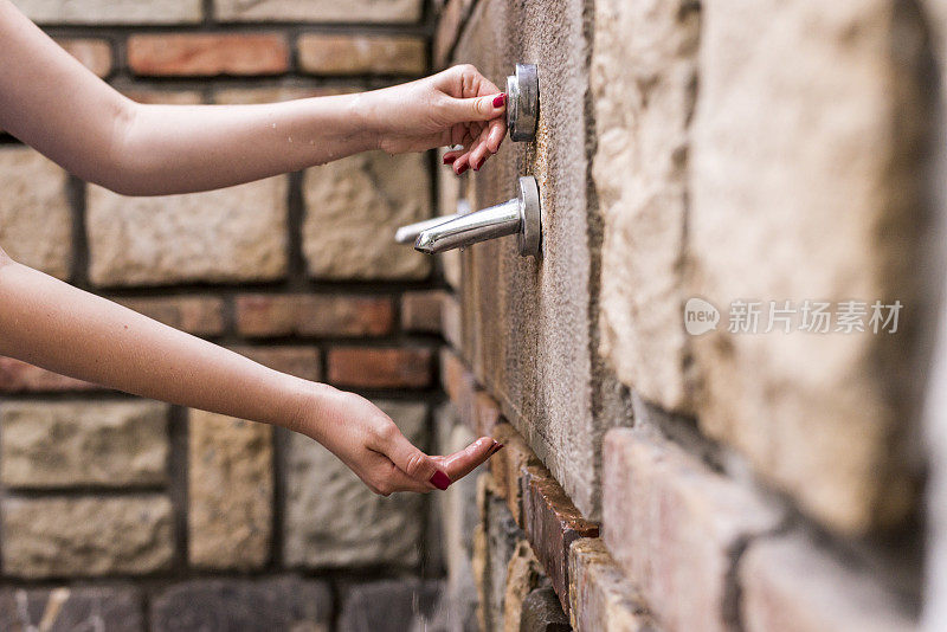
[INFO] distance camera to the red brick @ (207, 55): 199 centimetres
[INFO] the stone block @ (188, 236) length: 30 centimetres
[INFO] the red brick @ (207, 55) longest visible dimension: 24 centimetres
